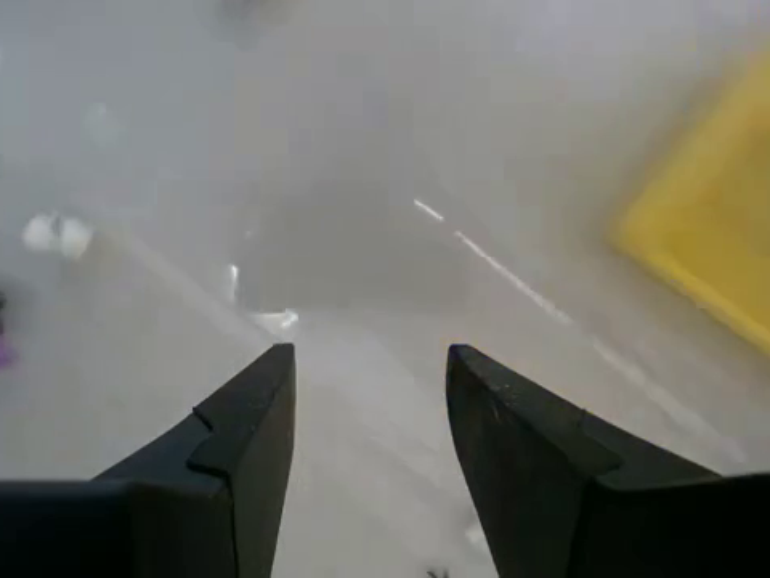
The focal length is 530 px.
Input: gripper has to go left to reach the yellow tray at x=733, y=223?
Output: no
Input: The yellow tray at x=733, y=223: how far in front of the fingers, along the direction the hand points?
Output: 123 millimetres
